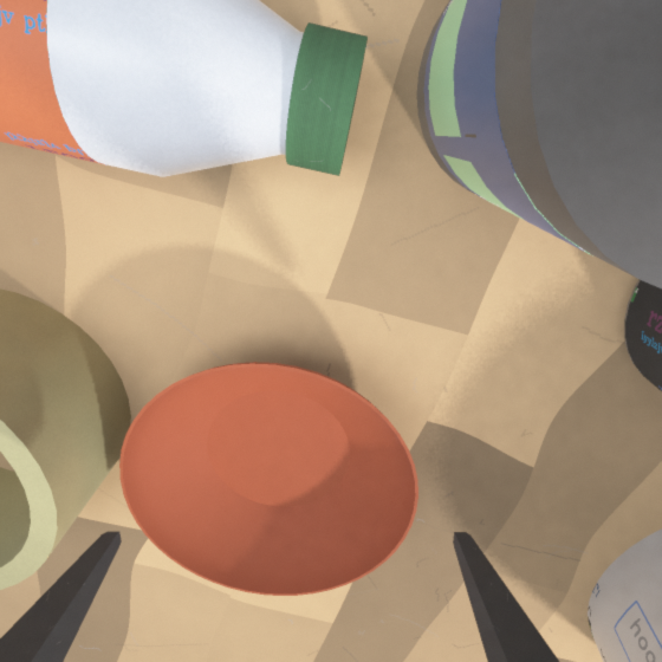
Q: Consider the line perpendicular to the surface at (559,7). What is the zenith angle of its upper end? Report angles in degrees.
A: 55
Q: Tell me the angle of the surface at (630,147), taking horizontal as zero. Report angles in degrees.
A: 55
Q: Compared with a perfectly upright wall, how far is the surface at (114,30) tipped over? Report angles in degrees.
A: 81
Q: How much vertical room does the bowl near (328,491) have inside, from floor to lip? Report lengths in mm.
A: 22
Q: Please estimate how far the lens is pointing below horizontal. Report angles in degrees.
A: 66
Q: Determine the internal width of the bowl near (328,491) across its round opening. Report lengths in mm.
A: 99
